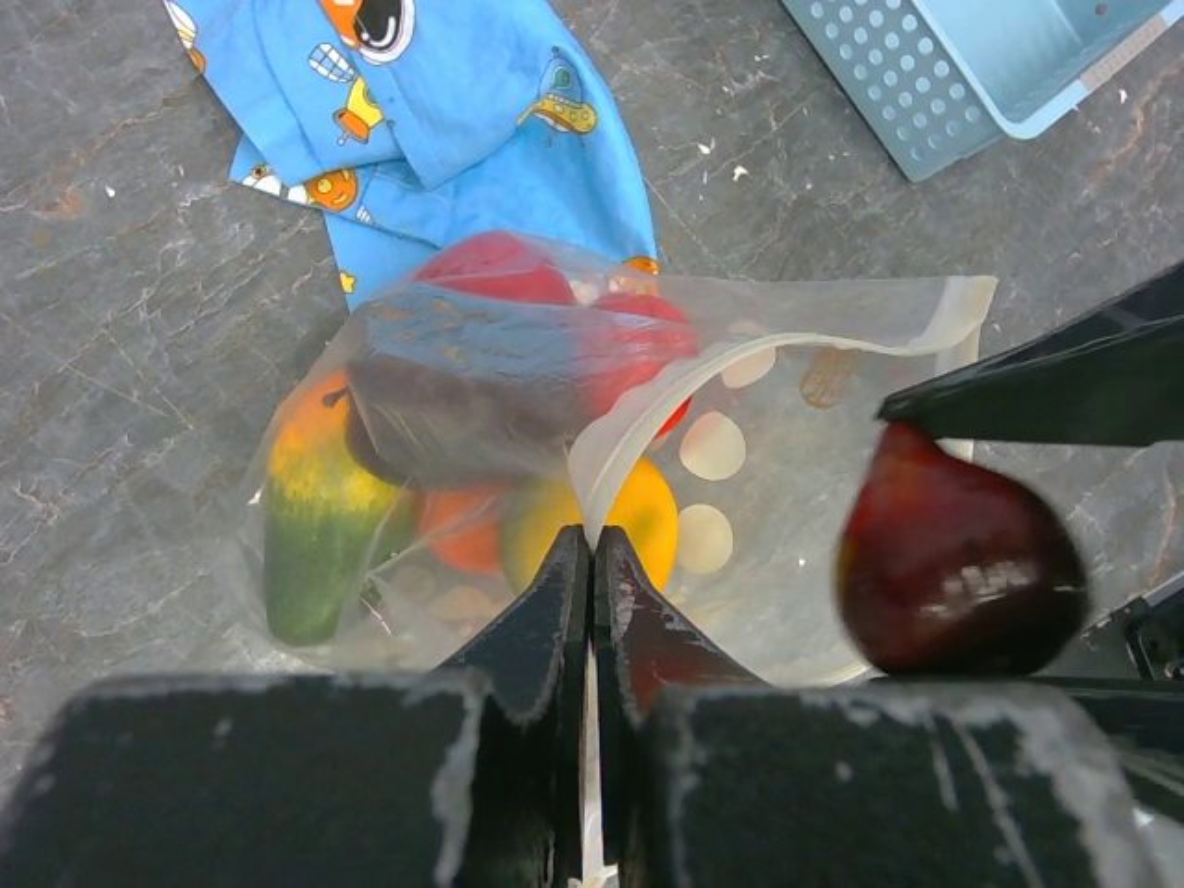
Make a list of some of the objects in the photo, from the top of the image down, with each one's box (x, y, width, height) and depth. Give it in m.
1. light blue plastic basket: [781, 0, 403, 181]; 0.390 m
2. blue cartoon print cloth: [165, 0, 492, 309]; 0.354 m
3. red fruit: [836, 424, 254, 251]; 0.142 m

